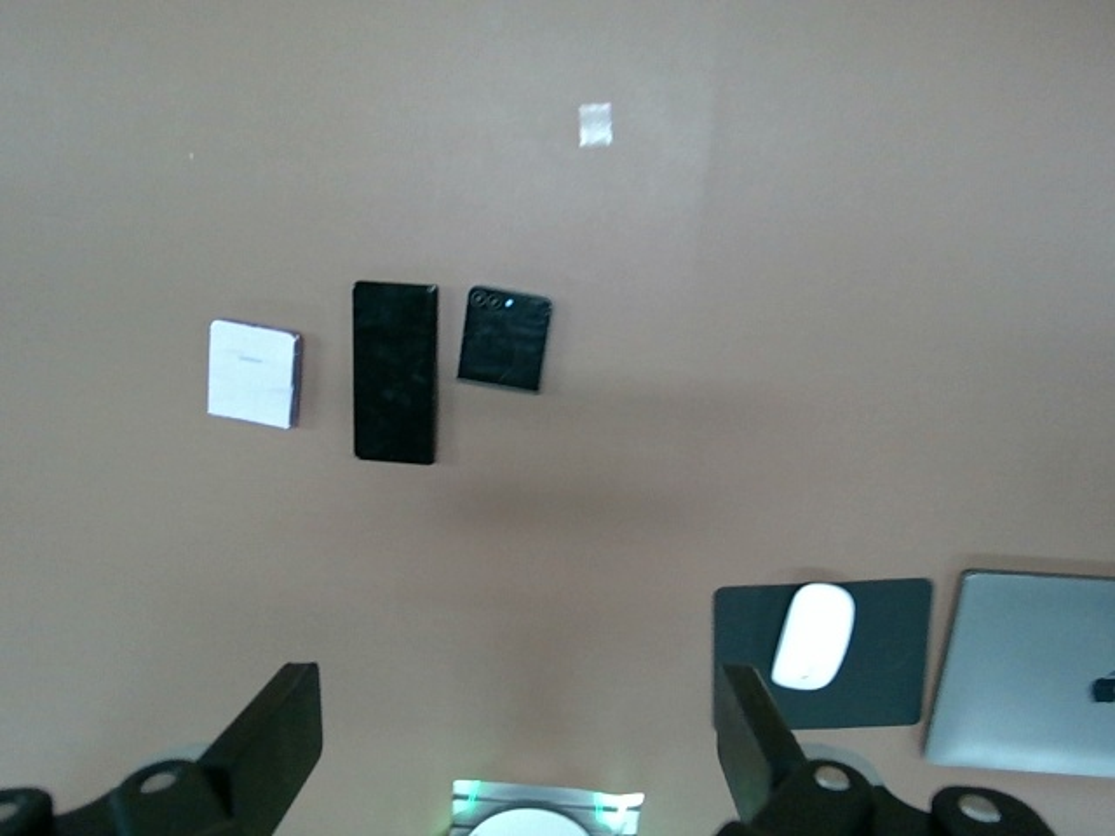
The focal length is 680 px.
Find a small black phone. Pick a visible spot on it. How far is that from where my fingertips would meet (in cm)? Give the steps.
Where the fingertips would meet: pixel (520, 680), depth ≈ 16.4 cm
Small black phone: pixel (392, 314), depth ≈ 56.9 cm
Ahead = object depth − fingertip depth = 56.9 − 16.4 = 40.5 cm
Right of the fingertips ≈ -13.3 cm
Down from the fingertips ≈ -15.6 cm
Straight-line distance = √(ahead² + right² + down²) = √(40.5² + (-13.3)² + (-15.6)²) = 45.4 cm
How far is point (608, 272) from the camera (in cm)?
56.0
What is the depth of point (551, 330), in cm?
57.5
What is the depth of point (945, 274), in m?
0.553
